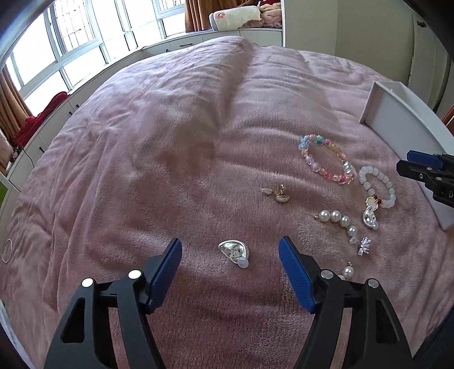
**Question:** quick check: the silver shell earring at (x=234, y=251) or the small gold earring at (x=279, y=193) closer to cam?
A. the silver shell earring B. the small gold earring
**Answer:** A.

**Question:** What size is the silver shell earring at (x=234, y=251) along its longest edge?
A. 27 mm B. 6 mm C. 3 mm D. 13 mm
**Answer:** A.

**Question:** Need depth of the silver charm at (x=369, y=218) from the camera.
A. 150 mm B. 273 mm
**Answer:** A.

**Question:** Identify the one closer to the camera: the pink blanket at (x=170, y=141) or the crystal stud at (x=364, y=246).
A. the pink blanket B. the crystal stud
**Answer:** B.

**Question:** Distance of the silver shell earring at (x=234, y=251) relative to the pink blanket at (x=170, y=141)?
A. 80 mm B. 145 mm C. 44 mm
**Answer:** B.

